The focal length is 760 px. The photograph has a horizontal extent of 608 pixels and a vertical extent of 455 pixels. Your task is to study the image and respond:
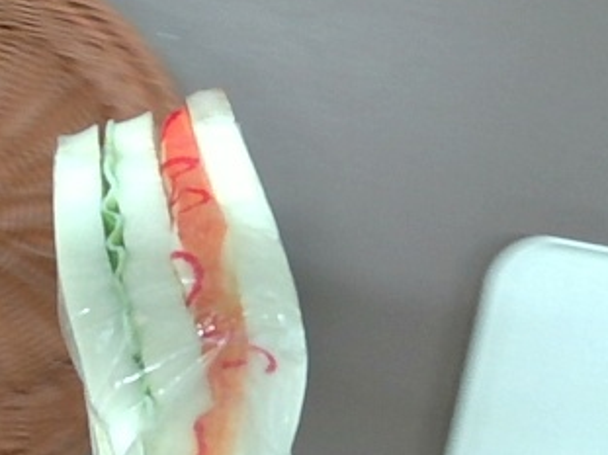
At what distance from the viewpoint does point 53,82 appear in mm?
410

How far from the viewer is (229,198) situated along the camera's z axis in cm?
17.3

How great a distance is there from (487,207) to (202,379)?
337mm

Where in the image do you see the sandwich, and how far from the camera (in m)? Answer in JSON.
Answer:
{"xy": [178, 342], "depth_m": 0.149}

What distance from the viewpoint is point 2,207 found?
1.360 feet

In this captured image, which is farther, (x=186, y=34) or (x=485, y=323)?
(x=485, y=323)

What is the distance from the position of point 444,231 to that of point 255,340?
317 mm

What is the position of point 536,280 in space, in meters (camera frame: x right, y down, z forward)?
(0.137, 0.032, 0.457)

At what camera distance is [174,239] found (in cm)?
16.7

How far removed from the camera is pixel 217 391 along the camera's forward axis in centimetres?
14.2

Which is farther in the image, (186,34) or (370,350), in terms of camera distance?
(370,350)

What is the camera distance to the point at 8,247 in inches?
16.44

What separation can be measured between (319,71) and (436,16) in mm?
73

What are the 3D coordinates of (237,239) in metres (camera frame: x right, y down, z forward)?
(-0.015, 0.003, 0.166)

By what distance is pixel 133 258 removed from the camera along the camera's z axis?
165mm

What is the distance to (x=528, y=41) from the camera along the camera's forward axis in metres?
0.44

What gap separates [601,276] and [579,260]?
0.02 metres

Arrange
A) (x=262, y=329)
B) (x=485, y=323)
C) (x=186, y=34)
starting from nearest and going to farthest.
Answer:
1. (x=262, y=329)
2. (x=186, y=34)
3. (x=485, y=323)
